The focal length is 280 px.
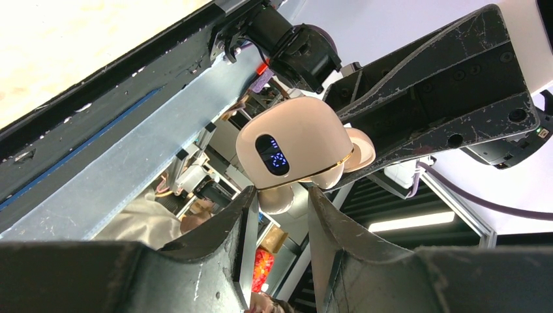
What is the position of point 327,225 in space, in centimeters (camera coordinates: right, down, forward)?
(1.5, 2.2, 9.0)

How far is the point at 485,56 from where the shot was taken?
0.159 metres

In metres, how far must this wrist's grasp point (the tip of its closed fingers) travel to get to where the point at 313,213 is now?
0.038

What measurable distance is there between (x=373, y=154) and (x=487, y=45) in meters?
0.087

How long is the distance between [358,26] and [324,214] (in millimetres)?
697

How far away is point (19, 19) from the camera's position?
151mm

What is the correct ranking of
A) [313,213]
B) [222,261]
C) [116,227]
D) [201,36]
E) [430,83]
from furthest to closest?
1. [116,227]
2. [201,36]
3. [430,83]
4. [313,213]
5. [222,261]

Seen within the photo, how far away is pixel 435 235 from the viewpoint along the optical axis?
3.025 m

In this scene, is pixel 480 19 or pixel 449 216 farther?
pixel 449 216

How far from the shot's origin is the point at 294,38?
42.6 cm

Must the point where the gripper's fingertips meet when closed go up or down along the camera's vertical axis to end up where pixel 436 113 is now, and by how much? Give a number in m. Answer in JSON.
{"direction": "up", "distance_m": 0.047}

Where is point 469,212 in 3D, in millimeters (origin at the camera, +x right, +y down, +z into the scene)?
(636, 188, 944)

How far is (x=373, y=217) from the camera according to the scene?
391.6 centimetres

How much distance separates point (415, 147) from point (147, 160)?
0.555 m

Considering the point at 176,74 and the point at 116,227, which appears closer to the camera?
the point at 176,74

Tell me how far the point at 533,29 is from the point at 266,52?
1.140 ft

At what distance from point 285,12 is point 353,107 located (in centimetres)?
58.1

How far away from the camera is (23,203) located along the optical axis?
0.289m

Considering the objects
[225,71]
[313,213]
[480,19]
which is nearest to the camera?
[313,213]

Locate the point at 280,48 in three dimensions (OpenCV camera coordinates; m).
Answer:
(-0.002, -0.166, 0.433)

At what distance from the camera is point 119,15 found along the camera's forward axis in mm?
210

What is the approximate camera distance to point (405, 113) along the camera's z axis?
18.9 cm

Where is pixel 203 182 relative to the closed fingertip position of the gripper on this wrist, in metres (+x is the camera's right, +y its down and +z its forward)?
(-0.304, 0.084, 0.961)

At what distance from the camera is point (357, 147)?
129 millimetres

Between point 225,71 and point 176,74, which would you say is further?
point 225,71

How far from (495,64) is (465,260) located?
0.560 ft

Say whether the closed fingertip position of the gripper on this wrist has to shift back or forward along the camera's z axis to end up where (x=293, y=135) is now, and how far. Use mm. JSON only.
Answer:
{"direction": "back", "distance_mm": 36}
